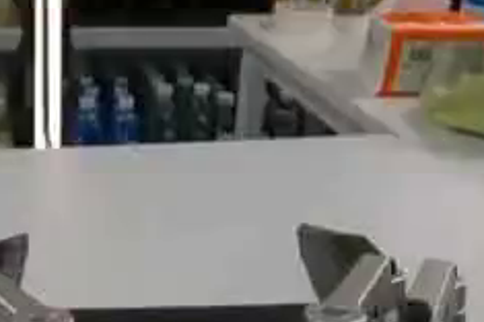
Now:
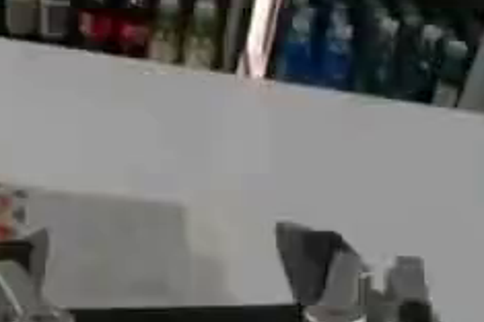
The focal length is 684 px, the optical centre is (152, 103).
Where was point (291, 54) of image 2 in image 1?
[83, 131]
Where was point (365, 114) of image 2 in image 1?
[110, 159]
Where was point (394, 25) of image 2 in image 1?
[169, 89]
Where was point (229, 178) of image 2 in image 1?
out of view
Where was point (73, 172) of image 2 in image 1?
out of view
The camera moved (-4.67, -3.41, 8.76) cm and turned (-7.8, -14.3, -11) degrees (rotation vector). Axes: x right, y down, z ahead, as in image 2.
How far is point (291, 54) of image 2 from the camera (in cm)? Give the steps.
Match in image 1: (83, 131)
Lens distortion: small
Without the rotation = (83, 131) rotated by (7.8, 14.3, 11) degrees = (259, 40)
Shift in x = 259 - 291 = -32 px
Pixels from centre = 259 - 152 = 107 px
Depth = (focal length · move right - pixels from centre · move ahead) / shift = (684 · (-4.67) - 107 · 8.76) / (-32) = (-3194.28 - 937.32) / (-32) = -4131.6 / (-32) = 129.1 cm
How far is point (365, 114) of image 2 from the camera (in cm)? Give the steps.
Match in image 1: (110, 159)
Lens distortion: small
Without the rotation = (110, 159) rotated by (7.8, 14.3, 11) degrees = (280, 73)
Shift in x = 280 - 365 = -85 px
Pixels from centre = 280 - 152 = 128 px
Depth = (focal length · move right - pixels from centre · move ahead) / shift = (684 · (-4.67) - 128 · 8.76) / (-85) = (-3194.28 - 1121.28) / (-85) = -4315.56 / (-85) = 50.8 cm
